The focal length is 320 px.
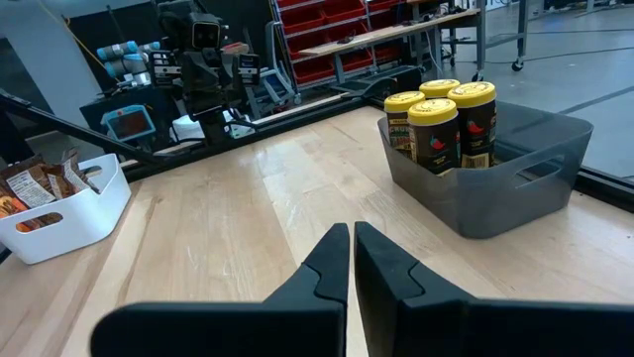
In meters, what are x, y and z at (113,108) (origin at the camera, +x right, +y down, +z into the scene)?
(-1.540, -0.533, 2.389)

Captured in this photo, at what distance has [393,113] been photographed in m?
0.381

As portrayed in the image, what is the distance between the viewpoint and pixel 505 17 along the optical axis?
391.4cm

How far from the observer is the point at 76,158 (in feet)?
1.918

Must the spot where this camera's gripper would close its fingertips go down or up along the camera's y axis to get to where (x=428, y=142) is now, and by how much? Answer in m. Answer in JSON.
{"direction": "up", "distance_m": 0.057}

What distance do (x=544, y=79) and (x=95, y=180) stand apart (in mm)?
3612

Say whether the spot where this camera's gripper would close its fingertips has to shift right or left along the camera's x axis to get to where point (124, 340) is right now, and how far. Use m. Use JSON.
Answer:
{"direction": "left", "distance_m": 0.033}

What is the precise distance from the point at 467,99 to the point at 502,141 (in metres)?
0.113

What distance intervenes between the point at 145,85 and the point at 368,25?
2886 mm

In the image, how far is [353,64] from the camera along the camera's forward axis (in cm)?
438.5

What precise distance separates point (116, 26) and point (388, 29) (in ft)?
10.842

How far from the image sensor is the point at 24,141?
1.984 feet

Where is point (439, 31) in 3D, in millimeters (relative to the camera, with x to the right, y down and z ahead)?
(1332, -1642, 3537)

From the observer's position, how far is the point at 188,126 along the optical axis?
2.277 m

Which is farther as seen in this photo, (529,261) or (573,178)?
(573,178)

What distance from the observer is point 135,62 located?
238.1 centimetres

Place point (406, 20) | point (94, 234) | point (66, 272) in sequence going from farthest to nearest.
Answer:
point (406, 20) > point (94, 234) > point (66, 272)

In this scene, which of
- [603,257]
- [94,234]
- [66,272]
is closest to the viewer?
[603,257]

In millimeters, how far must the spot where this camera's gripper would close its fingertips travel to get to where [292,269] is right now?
237

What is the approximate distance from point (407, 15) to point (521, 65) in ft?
4.819

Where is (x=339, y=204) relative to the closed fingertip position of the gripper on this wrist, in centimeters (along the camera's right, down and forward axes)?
(1.6, 1.4, 31.2)

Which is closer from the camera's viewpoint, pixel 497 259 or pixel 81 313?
pixel 497 259

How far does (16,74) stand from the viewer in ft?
13.351

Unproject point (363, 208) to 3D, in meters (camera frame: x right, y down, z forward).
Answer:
(0.055, 0.036, 0.399)

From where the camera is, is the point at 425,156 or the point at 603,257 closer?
the point at 603,257

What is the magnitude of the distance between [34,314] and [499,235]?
0.509 meters

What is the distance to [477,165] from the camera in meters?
0.365
